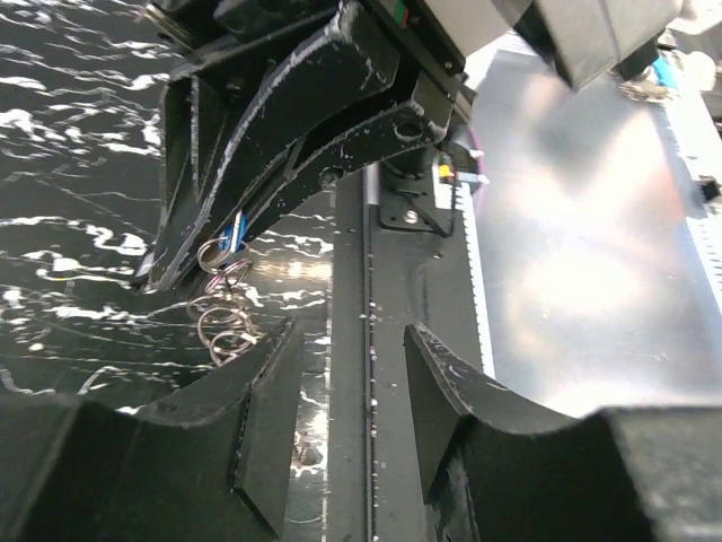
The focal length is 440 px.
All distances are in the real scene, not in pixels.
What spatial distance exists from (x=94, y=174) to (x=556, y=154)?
1.907 feet

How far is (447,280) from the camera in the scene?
0.49 m

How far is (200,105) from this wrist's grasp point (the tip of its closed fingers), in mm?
96

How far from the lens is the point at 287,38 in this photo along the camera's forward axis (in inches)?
4.77

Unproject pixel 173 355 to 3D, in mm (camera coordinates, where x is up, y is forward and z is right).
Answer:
(-73, 398, -172)

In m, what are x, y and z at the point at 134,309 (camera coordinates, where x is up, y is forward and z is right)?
(-0.032, 0.407, -0.212)

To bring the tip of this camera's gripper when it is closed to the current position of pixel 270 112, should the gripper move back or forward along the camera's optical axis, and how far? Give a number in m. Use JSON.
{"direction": "back", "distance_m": 0.024}

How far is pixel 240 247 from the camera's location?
0.531 ft

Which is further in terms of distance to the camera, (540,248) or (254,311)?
(540,248)

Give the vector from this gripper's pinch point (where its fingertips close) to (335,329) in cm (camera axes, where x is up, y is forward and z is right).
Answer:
(-3.5, 29.6, -2.5)

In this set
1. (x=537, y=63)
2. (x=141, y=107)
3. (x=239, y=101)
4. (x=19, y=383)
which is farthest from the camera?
(x=537, y=63)

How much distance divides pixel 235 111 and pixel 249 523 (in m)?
0.13

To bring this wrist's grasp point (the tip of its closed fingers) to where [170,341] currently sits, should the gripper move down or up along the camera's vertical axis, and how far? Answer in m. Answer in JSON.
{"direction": "down", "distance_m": 0.042}

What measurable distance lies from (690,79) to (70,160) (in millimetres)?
959

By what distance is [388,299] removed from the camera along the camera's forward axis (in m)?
0.47

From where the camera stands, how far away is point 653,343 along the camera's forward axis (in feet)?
1.70

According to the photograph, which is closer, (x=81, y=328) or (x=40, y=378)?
(x=40, y=378)

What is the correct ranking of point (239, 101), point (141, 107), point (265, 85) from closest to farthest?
point (265, 85) < point (239, 101) < point (141, 107)

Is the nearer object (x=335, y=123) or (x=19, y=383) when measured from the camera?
(x=335, y=123)

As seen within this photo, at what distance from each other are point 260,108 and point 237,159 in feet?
0.06

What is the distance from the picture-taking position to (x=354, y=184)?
1.739 ft

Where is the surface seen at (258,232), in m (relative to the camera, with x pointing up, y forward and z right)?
(0.016, 0.161, -0.038)

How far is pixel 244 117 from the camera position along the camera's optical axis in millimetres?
130

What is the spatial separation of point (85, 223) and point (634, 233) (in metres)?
0.66

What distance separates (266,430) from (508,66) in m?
0.73

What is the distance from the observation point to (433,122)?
0.422ft

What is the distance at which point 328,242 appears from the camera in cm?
48.3
